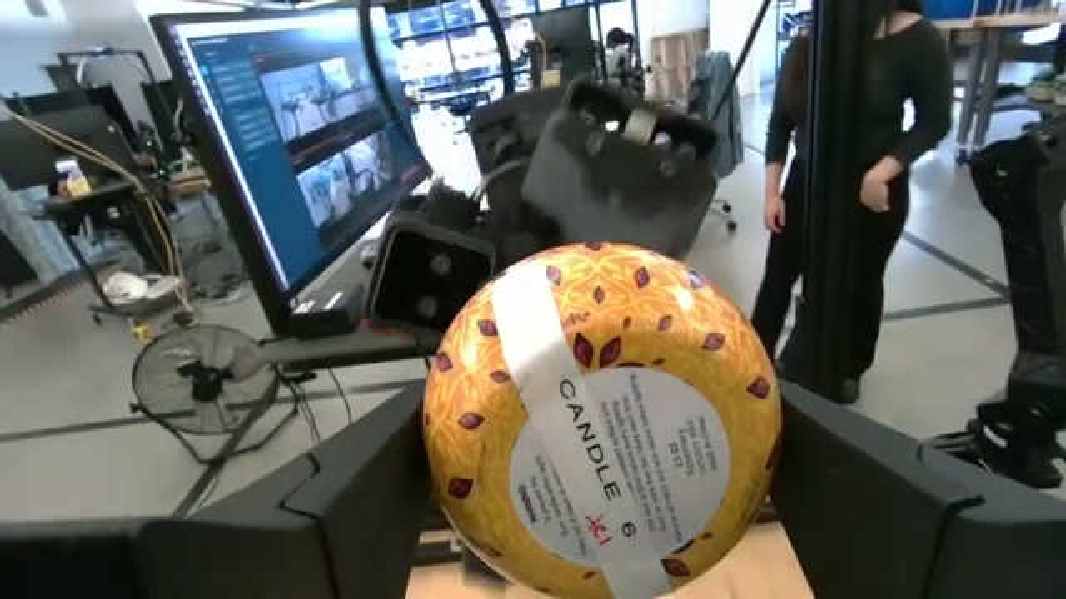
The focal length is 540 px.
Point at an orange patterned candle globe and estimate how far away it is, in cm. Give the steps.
Location: (605, 401)
Edges: (425, 420), (780, 420)
Size in pixels = 780 - 425 = 355 px
True size ~ 5.8 cm
Depth = focal length * true size / size in pixels = 540 * 5.8 / 355 = 8.8 cm
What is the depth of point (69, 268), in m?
4.404
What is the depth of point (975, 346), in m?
2.160
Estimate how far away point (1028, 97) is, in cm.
371.2
